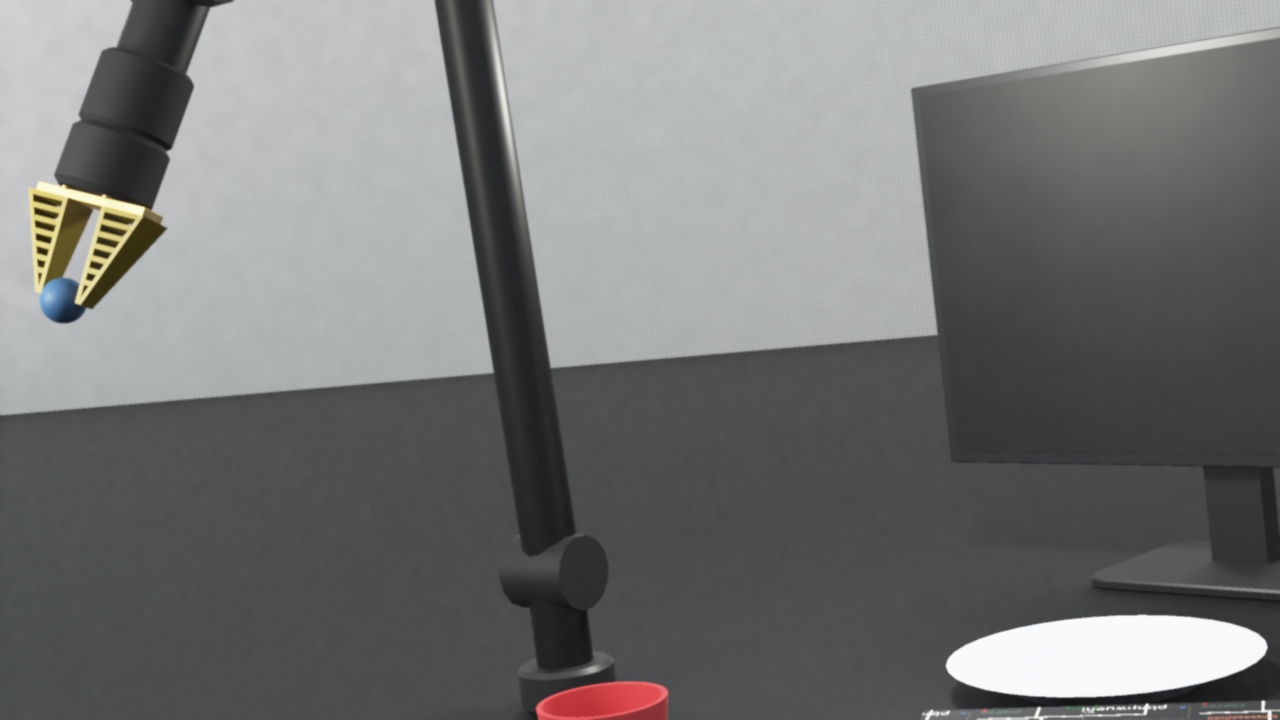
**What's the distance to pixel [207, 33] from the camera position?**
5.49 m

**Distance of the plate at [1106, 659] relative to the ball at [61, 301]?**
0.81 m

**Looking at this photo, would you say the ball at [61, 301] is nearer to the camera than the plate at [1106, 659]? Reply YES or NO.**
YES

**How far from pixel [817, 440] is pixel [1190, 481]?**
0.85 m

